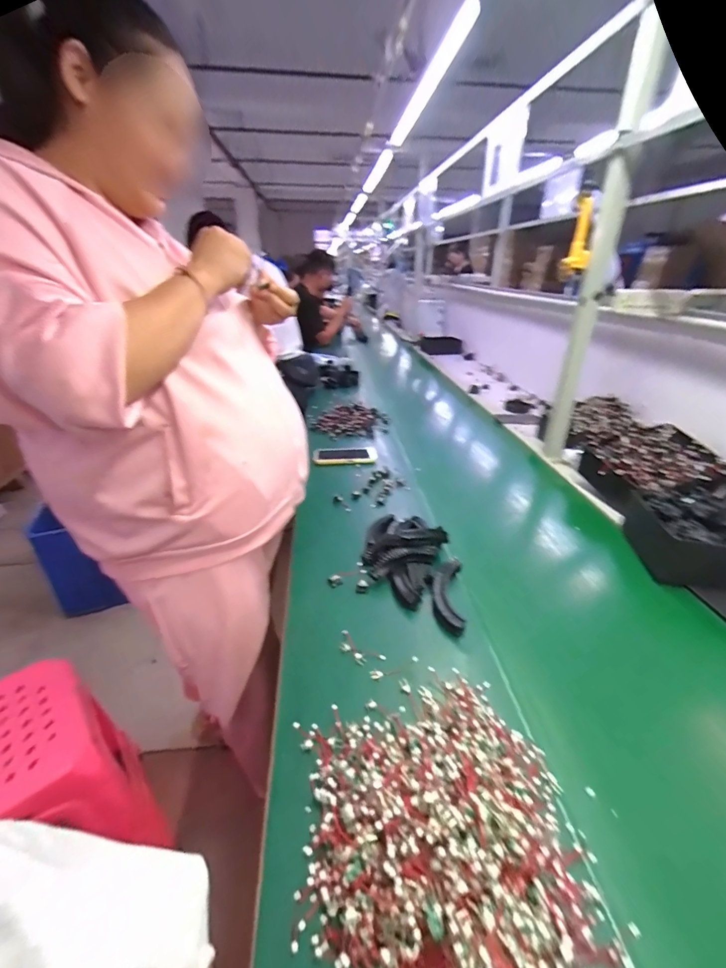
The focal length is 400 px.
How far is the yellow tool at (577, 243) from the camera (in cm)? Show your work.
Edges: (589, 192), (565, 281)
Real size across the view ≈ 22.5 cm
Size in the image = √((589 - 565)² + (281 - 192)²) = 92 px
Depth = focal length × real size / size in the image = 400 × 22.5 / 92 = 97.8 cm
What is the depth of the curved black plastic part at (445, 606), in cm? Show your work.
Edges: (447, 560), (453, 637)
Real size across the view ≈ 12.6 cm
Size in the image = √((453 - 447)² + (637 - 560)²) = 77 px
Depth = focal length × real size / size in the image = 400 × 12.6 / 77 = 65.5 cm
